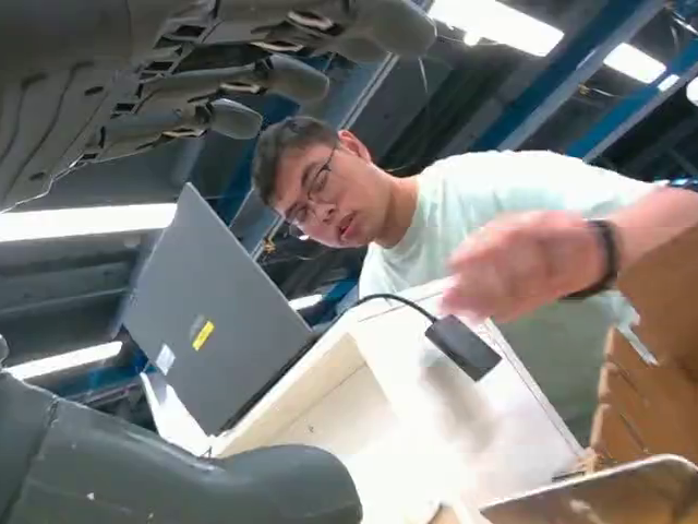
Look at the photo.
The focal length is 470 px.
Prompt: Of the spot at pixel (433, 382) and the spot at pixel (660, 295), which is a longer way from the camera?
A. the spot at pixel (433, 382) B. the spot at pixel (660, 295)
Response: A

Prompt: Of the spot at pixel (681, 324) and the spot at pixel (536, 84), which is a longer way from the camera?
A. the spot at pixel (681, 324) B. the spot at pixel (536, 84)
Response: B

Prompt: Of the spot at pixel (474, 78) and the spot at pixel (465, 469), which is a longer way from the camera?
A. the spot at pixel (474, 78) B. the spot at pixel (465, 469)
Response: A

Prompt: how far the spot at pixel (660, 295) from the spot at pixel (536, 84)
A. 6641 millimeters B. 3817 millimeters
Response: B

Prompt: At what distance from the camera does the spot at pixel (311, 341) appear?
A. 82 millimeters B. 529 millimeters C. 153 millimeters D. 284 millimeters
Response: B

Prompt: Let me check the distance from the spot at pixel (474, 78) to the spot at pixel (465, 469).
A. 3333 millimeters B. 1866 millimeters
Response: A

